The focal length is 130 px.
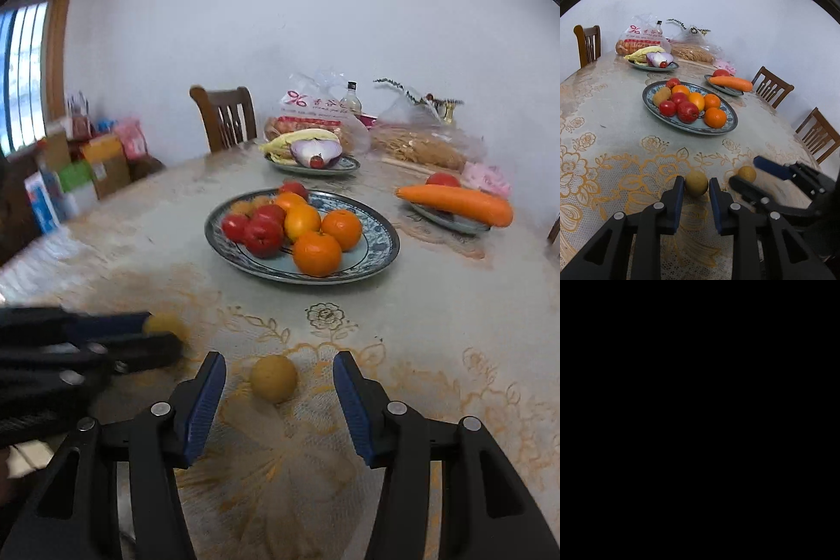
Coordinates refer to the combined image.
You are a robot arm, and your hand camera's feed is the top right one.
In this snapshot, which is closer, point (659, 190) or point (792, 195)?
point (659, 190)

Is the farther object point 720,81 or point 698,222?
point 720,81

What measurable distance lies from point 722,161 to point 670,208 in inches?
4.29

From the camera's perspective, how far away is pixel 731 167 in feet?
0.559

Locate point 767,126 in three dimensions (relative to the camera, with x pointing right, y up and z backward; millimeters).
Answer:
(191, 40, -336)

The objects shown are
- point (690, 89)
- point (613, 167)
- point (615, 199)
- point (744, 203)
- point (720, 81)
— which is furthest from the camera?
point (720, 81)

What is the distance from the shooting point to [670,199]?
0.084 metres

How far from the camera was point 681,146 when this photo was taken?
0.543 feet

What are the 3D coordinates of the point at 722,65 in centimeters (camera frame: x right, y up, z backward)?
(13.3, 44.5, -68.6)

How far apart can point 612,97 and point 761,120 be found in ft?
1.211

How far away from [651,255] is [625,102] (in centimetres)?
21.6

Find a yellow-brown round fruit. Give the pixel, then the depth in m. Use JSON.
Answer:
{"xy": [696, 183], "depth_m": 0.111}

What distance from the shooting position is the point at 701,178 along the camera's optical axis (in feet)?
0.378

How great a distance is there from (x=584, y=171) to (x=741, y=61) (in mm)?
1606

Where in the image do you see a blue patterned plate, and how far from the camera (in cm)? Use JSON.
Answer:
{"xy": [723, 129], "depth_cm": 20.5}

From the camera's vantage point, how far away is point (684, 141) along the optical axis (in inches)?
6.87

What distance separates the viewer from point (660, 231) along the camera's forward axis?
62mm

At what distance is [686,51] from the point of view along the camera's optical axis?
1.923ft

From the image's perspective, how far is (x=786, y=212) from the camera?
80mm

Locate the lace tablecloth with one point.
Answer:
(576,151)

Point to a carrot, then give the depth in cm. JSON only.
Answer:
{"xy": [730, 83], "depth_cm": 37.4}

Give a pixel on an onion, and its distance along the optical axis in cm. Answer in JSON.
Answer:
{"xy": [659, 58], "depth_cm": 32.1}
